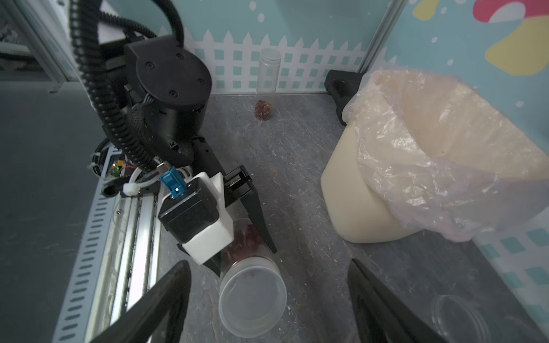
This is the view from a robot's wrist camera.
Operator: By how much, and which way, is the lid at (252, 289) off to the side of the gripper?
Robot: Left by 1.5 centimeters
Operator: wrist camera vertical offset from the gripper's centerline to the lid at (252, 289)
Robot: Down by 6.0 centimeters
Operator: How far forward is the lid at (252, 289), measured from the fingertips along where the gripper points?
Robot: 3.1 centimeters
